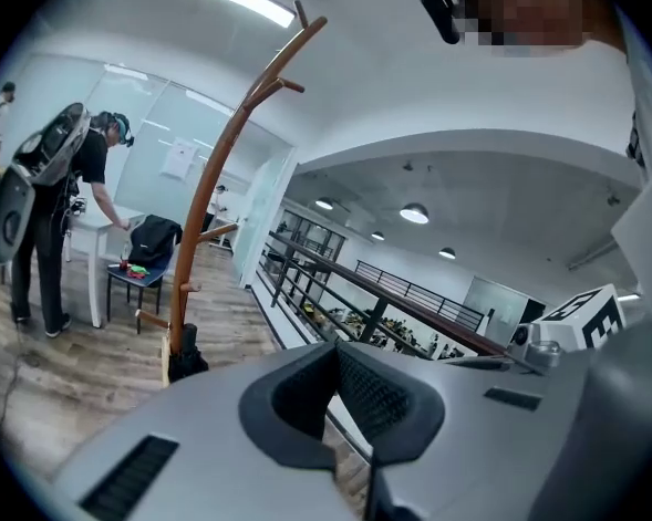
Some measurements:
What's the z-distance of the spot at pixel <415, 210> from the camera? It's about 2745mm away.
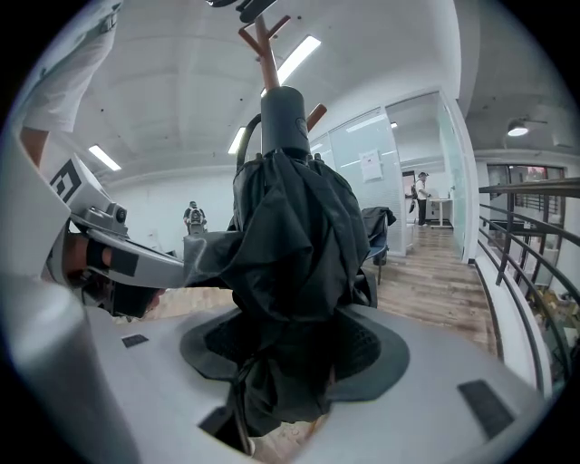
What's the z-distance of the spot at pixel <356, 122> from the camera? It's about 1960mm away.
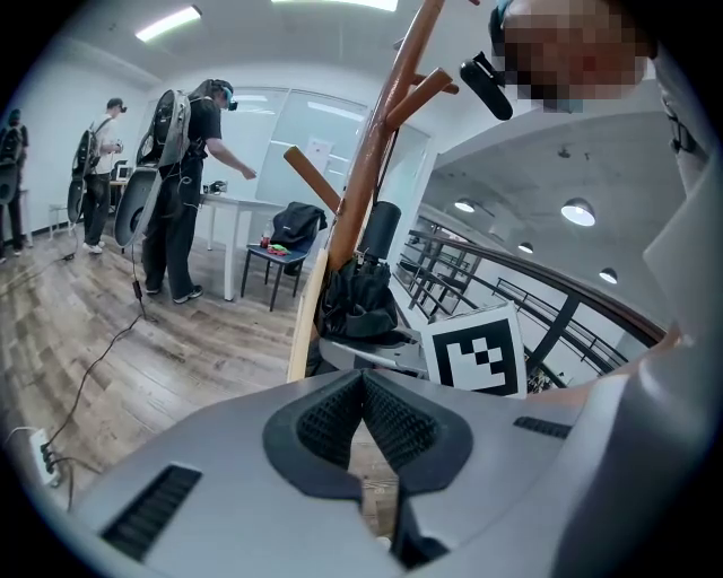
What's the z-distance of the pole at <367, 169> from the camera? It's about 177mm away.
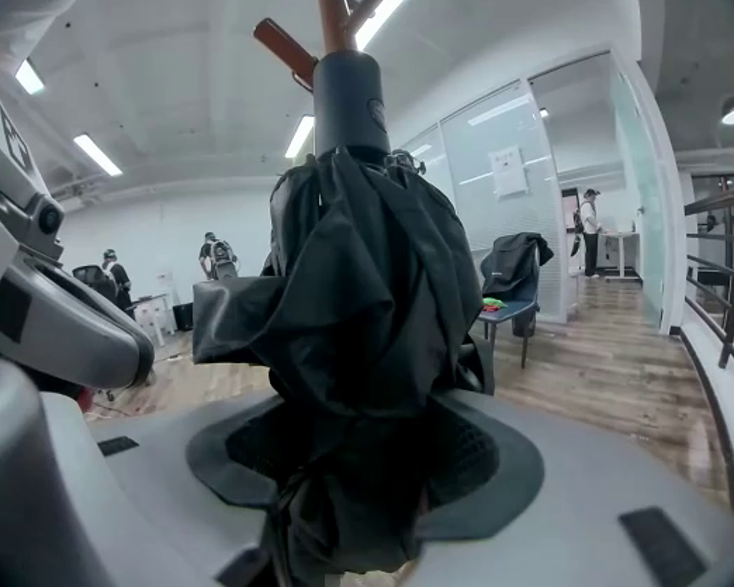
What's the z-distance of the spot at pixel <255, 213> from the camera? It's about 4181mm away.
